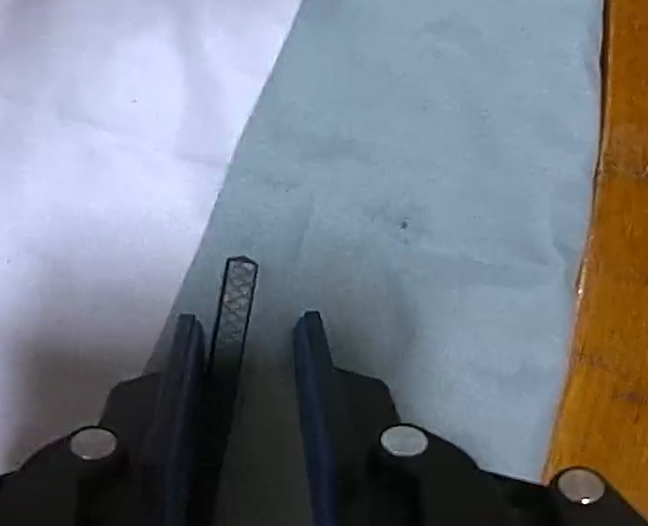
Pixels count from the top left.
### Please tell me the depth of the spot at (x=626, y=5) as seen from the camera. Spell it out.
Seventeen centimetres

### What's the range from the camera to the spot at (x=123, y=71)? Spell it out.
Fourteen centimetres

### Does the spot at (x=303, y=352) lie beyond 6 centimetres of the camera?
Yes

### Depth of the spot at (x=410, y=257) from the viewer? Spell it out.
Thirteen centimetres

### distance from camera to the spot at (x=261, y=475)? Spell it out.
Twelve centimetres

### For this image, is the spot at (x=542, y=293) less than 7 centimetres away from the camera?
No

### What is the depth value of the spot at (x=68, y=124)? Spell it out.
Thirteen centimetres

